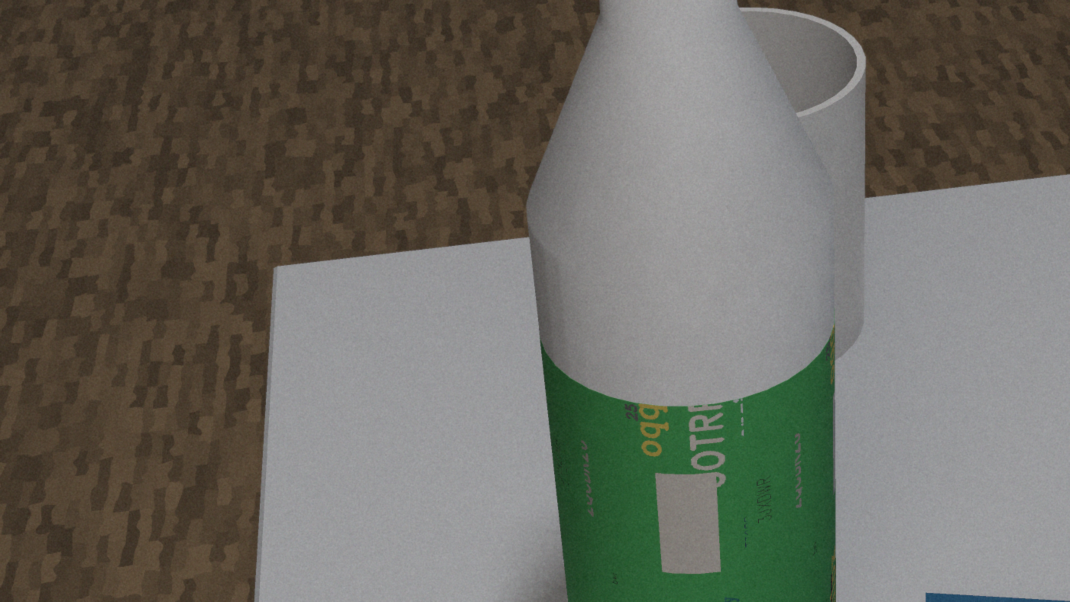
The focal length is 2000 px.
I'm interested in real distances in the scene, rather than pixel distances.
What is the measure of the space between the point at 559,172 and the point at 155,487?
5.872 feet

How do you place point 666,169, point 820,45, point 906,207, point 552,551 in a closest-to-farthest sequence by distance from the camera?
point 666,169 < point 552,551 < point 820,45 < point 906,207

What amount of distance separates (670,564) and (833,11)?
2.563m

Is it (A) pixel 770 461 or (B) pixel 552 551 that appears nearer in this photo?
(A) pixel 770 461

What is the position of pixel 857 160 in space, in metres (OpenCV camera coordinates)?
(0.114, -0.050, 0.709)

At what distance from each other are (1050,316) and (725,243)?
12.91 inches

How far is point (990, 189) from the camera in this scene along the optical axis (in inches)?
32.73

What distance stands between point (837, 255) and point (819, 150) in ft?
0.157

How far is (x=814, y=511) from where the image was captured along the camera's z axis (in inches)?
20.57

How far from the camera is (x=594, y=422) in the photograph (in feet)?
1.637

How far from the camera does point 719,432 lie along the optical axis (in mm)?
490

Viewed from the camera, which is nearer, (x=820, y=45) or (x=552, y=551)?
(x=552, y=551)

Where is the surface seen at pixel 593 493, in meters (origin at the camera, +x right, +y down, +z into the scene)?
(0.015, 0.050, 0.515)

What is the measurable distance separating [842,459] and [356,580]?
0.173 m

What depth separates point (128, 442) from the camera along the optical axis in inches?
89.43

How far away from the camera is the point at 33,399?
2358 millimetres

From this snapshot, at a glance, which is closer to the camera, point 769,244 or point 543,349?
point 769,244

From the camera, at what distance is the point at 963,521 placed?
0.665 m

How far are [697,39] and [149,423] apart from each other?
1.915 m

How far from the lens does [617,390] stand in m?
0.488

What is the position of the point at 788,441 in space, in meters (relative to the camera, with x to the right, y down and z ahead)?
(0.063, 0.035, 0.501)

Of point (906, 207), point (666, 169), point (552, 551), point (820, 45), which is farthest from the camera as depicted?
point (906, 207)

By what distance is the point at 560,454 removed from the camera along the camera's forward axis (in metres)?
0.523
